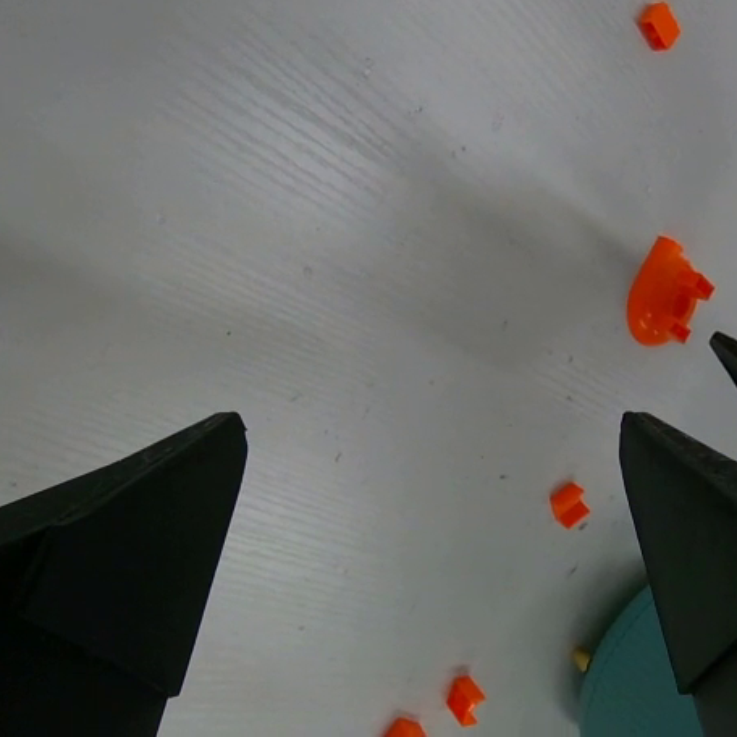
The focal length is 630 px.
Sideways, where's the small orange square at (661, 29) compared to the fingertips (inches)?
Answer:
From here, 3.7 inches right.
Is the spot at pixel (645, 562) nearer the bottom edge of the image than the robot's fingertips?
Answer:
Yes.
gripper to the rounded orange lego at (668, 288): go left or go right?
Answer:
For the rounded orange lego at (668, 288), it's right.
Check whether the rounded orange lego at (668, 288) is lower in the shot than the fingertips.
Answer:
No.
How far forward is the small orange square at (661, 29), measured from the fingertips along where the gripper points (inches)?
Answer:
Something like 7.3 inches.
